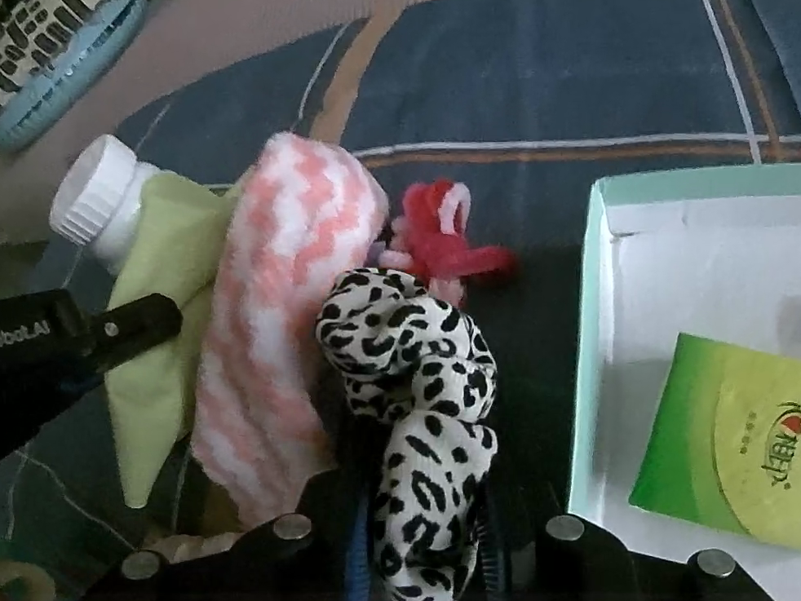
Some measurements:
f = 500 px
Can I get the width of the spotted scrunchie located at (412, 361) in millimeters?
29 mm

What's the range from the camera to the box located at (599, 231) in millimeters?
140 mm

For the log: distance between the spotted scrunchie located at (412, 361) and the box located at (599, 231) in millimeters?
69 mm

